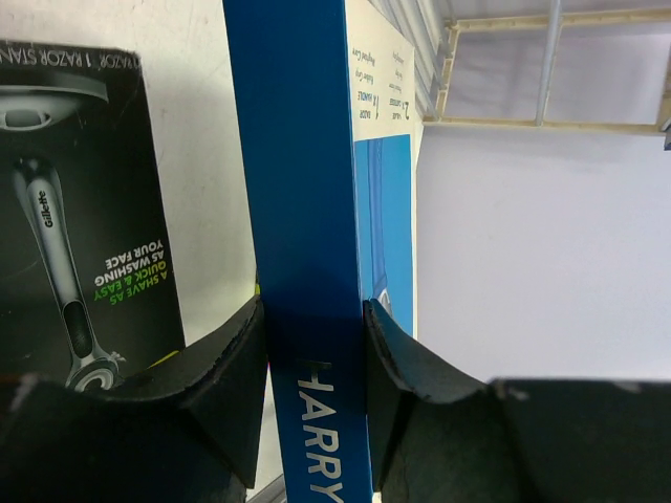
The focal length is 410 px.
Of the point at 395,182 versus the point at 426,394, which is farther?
the point at 395,182

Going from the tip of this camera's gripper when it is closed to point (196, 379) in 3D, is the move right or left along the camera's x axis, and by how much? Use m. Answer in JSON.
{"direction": "left", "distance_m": 0.020}

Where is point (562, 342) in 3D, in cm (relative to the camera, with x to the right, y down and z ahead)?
(38.8, 14.6, 69.4)

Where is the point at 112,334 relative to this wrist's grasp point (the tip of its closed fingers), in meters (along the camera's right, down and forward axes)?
(-0.085, 0.015, 0.017)

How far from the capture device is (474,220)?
2.494 feet

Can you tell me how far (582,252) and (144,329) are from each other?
0.715 meters

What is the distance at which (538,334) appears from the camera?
0.709 meters

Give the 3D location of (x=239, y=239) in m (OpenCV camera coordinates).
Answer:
(-0.073, -0.013, 0.319)

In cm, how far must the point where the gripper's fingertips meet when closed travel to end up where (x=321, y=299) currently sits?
2.3

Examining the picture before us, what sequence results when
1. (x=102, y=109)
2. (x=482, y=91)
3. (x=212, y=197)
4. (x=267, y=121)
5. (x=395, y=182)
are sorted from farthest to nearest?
(x=482, y=91), (x=212, y=197), (x=395, y=182), (x=102, y=109), (x=267, y=121)

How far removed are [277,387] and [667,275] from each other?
2.418 ft

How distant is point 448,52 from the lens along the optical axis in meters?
0.725

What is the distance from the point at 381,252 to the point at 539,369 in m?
0.669

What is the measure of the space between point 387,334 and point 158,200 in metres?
0.122

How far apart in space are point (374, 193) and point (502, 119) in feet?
2.051

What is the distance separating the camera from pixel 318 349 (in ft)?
0.434

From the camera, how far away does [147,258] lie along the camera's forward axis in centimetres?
17.5

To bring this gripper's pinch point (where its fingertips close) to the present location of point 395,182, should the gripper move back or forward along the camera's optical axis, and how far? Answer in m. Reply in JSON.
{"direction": "forward", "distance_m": 0.035}

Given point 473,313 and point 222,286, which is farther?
point 473,313

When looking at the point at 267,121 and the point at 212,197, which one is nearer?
the point at 267,121

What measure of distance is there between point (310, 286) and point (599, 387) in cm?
9.8

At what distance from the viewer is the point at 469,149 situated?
76.9cm

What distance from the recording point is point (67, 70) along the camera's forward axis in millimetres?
132

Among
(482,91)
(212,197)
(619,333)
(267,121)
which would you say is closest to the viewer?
(267,121)

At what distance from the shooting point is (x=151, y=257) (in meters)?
0.178

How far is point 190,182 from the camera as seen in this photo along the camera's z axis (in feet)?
0.862

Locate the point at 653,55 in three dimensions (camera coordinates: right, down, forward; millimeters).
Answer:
(501, -315, 639)
